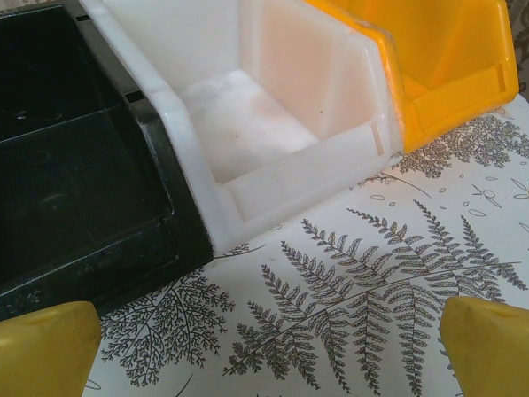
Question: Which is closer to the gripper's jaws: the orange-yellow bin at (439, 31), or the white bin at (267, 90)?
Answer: Pretty sure it's the white bin.

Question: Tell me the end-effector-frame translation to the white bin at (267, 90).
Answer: Using the gripper's own axes, the move from the fingertips to the white bin at (267, 90) is 0.1 cm to the right, 2.1 cm up and 22.1 cm forward.

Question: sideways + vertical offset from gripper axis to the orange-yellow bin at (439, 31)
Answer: The gripper should go 13.4 cm to the right and 6.7 cm up.

